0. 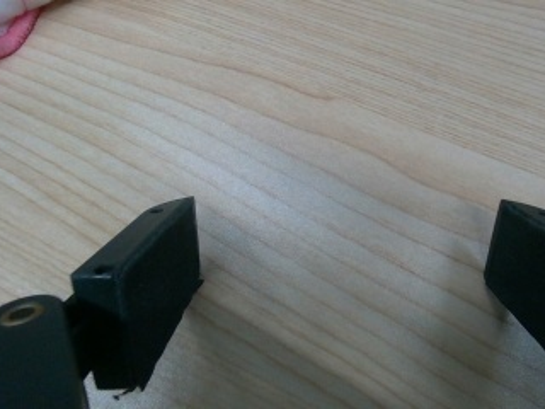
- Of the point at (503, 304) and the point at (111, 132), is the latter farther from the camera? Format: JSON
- {"value": true}
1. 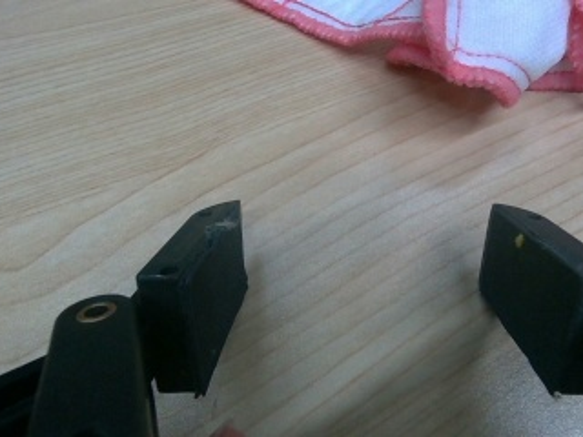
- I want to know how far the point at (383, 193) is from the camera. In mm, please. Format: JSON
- {"value_mm": 116}
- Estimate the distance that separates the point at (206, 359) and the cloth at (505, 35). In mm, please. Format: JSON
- {"value_mm": 112}
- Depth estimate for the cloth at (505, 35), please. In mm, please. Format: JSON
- {"value_mm": 105}
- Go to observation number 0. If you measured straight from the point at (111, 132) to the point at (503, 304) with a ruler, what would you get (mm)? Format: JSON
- {"value_mm": 129}
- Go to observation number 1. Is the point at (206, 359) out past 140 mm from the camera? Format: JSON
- {"value": false}
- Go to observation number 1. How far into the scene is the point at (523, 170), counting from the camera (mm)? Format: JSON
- {"value_mm": 116}
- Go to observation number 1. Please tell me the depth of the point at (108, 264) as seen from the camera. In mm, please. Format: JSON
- {"value_mm": 112}
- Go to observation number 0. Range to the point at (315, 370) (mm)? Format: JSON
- {"value_mm": 90}
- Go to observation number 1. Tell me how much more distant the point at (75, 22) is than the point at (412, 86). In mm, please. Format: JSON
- {"value_mm": 29}
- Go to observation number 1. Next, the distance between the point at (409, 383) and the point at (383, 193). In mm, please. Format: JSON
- {"value_mm": 53}
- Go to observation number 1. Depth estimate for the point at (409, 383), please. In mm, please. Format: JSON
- {"value_mm": 91}
